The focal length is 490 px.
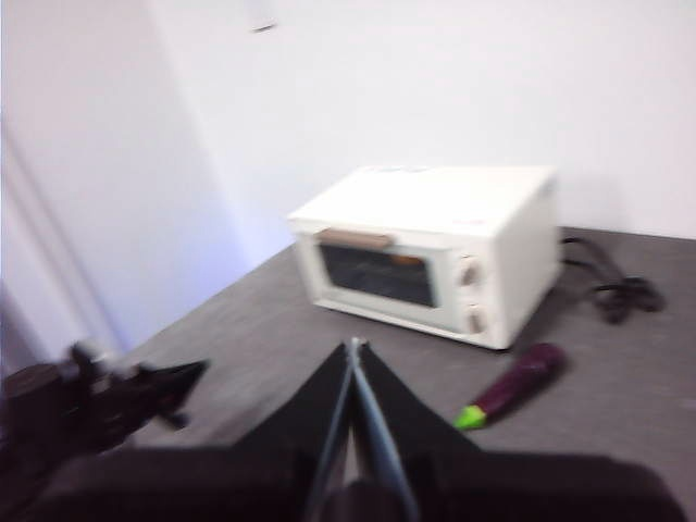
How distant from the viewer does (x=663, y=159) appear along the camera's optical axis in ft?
2.57

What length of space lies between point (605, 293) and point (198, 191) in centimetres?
133.8

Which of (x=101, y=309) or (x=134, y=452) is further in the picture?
(x=101, y=309)

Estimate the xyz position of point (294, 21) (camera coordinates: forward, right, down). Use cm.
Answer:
(114.4, -14.5, -55.4)

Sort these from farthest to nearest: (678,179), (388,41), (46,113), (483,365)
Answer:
(46,113), (388,41), (678,179), (483,365)

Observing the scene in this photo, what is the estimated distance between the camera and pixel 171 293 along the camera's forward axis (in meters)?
1.68

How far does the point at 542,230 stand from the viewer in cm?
70.1

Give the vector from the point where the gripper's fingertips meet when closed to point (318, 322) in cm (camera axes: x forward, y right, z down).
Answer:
(74.2, -6.9, 8.7)

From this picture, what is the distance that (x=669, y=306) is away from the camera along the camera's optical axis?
696 mm

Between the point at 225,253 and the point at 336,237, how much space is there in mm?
1141

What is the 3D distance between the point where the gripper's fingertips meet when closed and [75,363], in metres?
0.48

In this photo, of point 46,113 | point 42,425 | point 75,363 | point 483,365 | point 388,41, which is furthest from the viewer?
point 46,113

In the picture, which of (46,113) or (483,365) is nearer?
(483,365)

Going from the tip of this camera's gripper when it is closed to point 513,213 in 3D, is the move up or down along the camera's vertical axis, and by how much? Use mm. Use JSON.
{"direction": "up", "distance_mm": 84}

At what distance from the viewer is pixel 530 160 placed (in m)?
0.93

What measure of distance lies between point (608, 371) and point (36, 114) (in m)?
1.48

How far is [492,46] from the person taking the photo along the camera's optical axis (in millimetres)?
869

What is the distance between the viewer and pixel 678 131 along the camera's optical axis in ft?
2.46

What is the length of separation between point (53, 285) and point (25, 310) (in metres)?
0.10

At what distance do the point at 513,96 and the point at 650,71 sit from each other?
22.1 cm

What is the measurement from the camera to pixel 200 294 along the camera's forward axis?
69.15 inches

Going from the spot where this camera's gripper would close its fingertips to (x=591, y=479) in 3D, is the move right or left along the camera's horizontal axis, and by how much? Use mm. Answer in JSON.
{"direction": "right", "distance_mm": 26}

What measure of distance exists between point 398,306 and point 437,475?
70.2 centimetres

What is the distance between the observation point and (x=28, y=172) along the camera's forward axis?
4.392 ft

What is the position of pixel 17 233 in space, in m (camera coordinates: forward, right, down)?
(1.343, -0.924, -0.071)

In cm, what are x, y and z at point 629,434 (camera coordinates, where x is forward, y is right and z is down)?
(54.1, 29.9, 19.3)

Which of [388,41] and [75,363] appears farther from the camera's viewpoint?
[388,41]
